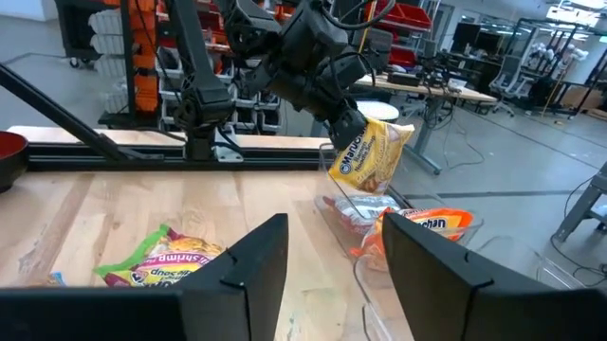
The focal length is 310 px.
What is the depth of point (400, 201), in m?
0.60
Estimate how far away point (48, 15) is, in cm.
442.7
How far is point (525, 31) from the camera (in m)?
5.06
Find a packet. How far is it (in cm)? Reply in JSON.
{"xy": [368, 151], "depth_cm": 44.9}
